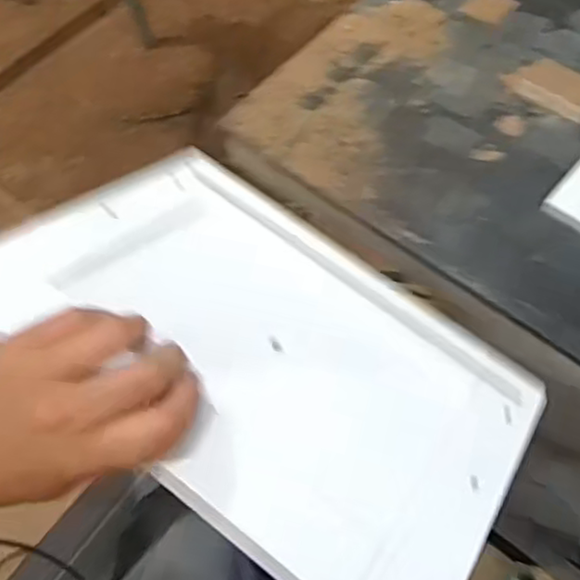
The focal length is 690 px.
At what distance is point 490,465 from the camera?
0.377 meters

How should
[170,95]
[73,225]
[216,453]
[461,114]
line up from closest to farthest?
[216,453] < [73,225] < [461,114] < [170,95]

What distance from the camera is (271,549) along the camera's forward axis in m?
0.298

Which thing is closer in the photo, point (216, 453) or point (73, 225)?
point (216, 453)

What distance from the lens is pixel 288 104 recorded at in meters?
0.645

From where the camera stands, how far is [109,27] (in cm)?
172.3

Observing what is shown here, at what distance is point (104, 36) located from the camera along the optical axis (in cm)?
172.3

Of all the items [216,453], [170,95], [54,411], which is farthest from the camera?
[170,95]

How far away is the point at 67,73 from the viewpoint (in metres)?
1.729

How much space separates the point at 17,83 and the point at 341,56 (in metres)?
1.329

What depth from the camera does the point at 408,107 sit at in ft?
2.086

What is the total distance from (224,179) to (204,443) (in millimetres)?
220

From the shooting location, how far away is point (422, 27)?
0.681m

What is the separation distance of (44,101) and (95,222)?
144.3 centimetres

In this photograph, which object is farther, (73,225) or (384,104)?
(384,104)

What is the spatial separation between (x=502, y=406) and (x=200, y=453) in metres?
0.193

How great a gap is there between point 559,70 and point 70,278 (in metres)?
0.484

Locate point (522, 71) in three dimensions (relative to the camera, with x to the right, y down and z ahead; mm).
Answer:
(214, -201, 638)

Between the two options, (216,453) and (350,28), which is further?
(350,28)

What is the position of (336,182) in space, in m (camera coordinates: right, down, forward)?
(0.040, -0.091, 0.590)

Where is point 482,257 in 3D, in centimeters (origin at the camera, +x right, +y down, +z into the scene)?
(15.7, -2.7, 56.6)

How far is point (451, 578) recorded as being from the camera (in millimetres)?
313

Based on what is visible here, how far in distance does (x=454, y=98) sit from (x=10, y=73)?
57.74 inches
